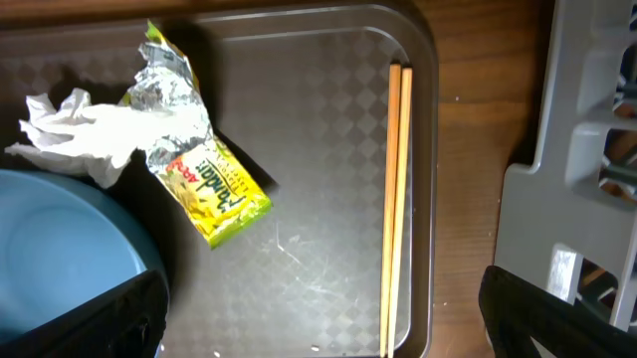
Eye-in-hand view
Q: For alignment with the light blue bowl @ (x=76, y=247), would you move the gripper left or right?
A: left
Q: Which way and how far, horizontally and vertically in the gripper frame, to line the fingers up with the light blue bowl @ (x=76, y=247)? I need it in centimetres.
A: left: 20.6, then down: 9.7
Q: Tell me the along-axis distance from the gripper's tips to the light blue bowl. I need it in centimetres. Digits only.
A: 15.1
